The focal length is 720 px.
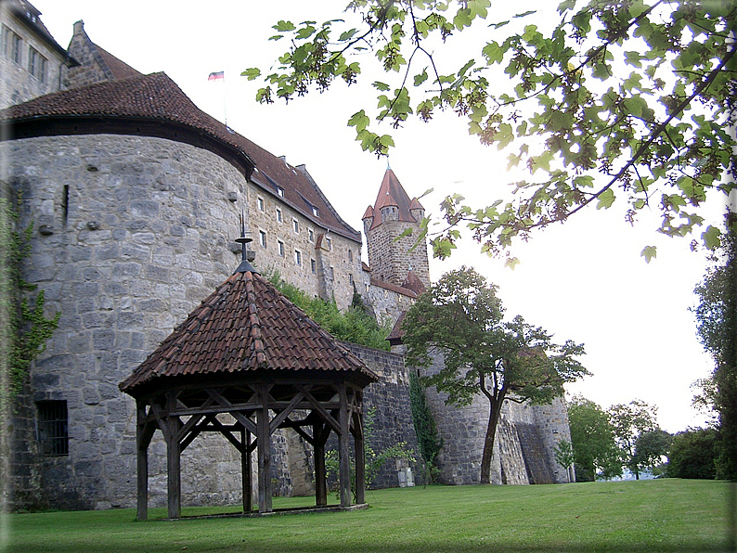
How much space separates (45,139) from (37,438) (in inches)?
282

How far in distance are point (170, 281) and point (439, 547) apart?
12.5 m

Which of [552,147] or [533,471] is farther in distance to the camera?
[533,471]

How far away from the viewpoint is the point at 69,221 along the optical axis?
17375mm

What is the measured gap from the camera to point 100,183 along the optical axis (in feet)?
57.6

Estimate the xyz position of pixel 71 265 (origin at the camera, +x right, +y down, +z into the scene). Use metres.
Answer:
(-7.00, -0.25, 17.11)

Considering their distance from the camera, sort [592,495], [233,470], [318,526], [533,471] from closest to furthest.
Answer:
1. [318,526]
2. [592,495]
3. [233,470]
4. [533,471]

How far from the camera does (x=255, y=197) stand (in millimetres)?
38031

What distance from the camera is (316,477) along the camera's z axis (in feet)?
43.9

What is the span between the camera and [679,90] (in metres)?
5.96

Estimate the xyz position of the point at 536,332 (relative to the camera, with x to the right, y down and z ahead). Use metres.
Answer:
(7.17, 2.39, 30.84)

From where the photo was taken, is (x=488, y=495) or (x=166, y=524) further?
(x=488, y=495)

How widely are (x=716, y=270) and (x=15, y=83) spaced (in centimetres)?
2684

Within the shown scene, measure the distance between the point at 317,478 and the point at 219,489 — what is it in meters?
4.52

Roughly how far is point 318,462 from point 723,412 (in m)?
12.2

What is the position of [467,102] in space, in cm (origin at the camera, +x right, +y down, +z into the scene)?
(85, -149, 622)

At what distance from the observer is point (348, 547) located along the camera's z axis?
22.0 feet

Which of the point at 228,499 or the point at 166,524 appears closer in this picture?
the point at 166,524

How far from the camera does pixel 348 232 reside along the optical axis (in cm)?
4903

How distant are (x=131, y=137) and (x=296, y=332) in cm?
906

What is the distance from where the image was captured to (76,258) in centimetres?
1714

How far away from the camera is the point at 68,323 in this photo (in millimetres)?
16828

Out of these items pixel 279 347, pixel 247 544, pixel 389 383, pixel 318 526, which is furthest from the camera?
pixel 389 383
